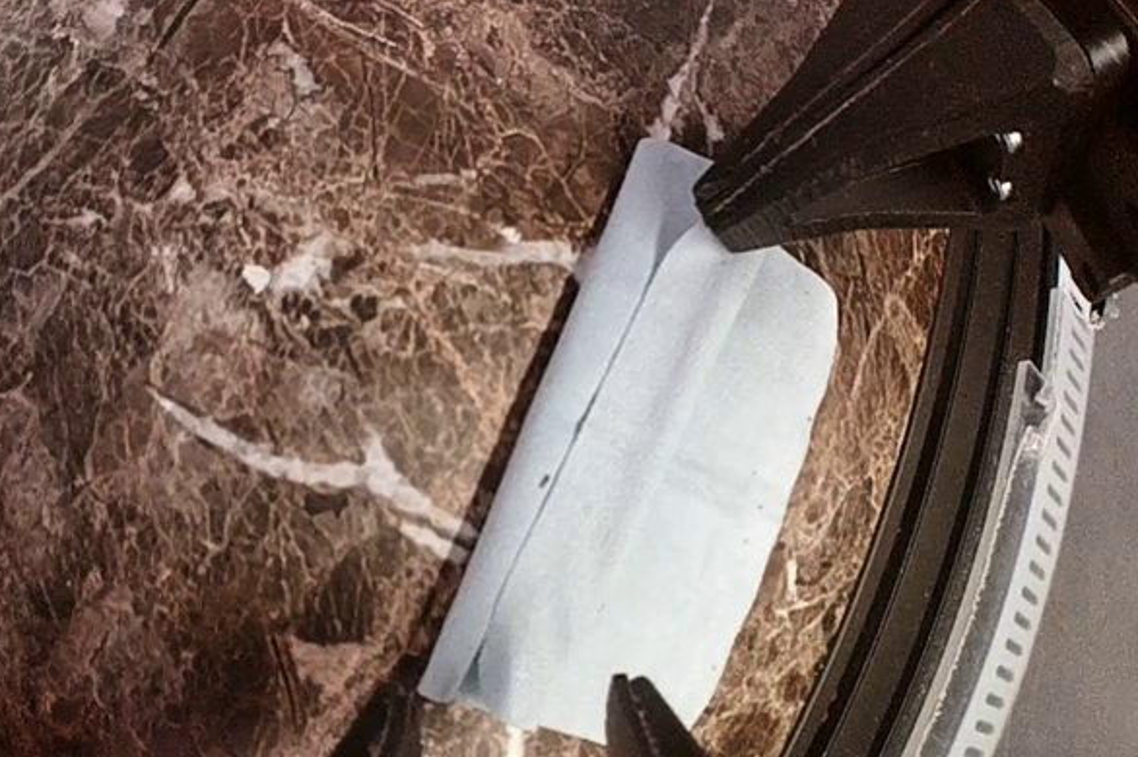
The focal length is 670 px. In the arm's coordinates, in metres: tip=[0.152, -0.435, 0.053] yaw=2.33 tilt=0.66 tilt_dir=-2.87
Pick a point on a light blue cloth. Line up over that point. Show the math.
Light blue cloth: at (626, 542)
Going straight down, the gripper lands at: (453, 649)
Gap right in the picture ≈ 0.038 m
Gap up in the picture ≈ 0.020 m
Picture right, in the arm's axes = (cos(yaw), sin(yaw)) = (cos(2.33), sin(2.33)) = (-0.688, 0.725)
Picture up, in the arm's axes = (-sin(yaw), cos(yaw)) = (-0.725, -0.688)
Move = gap right · picture right + gap up · picture up = 0.038 · (-0.688, 0.725) + 0.020 · (-0.725, -0.688) = (-0.041, 0.014) m
Goal = tip + move = (0.152, -0.435) + (-0.041, 0.014) = (0.111, -0.421) m
Length of the move = √((-0.041)² + 0.014²) = 0.043 m
Already lined up (within 0.02 m)? 0.043 ≥ 0.02, so no
